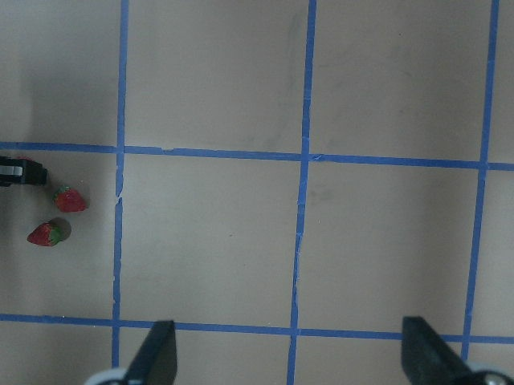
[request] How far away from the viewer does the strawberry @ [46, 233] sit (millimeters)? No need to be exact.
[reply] 471 mm
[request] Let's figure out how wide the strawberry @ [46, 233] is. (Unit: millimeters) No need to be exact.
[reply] 36 mm
